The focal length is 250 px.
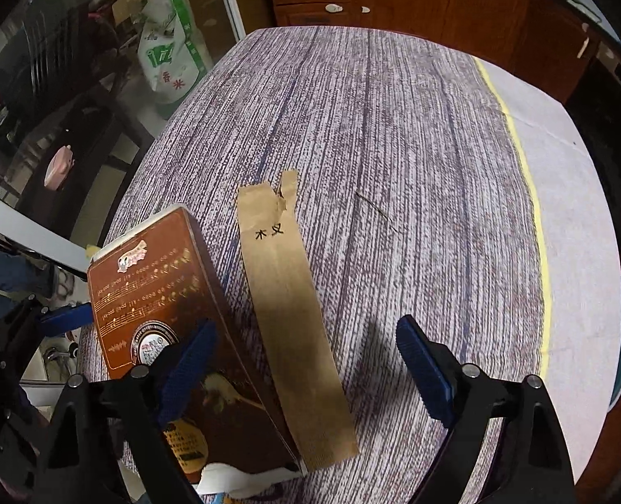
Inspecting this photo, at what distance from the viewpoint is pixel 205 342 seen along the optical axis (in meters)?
0.098

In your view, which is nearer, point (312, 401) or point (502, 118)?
point (312, 401)

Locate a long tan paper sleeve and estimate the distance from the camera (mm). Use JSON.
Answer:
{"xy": [289, 316], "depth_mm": 148}

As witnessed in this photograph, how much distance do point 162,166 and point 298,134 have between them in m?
0.135

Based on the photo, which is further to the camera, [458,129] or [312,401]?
[458,129]

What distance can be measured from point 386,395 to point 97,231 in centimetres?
118.4

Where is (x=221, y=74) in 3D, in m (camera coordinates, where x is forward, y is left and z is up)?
(0.248, 0.111, 0.224)

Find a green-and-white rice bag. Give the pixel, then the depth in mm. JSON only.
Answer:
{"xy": [169, 56], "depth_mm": 620}

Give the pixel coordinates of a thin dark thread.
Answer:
(378, 210)

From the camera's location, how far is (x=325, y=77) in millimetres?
227

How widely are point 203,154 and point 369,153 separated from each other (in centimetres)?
14.6

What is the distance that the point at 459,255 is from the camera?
157mm

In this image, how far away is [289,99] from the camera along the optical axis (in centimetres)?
22.0

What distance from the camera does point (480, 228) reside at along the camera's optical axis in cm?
16.3

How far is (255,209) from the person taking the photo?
0.579 ft

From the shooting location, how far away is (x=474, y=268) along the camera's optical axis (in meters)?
0.153

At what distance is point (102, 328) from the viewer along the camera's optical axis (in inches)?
5.04

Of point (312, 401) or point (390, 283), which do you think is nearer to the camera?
point (312, 401)

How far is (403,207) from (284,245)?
89 mm

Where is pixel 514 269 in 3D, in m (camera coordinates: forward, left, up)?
(0.149, -0.159, -0.013)

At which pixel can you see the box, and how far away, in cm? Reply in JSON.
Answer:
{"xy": [152, 283], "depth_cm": 13.5}
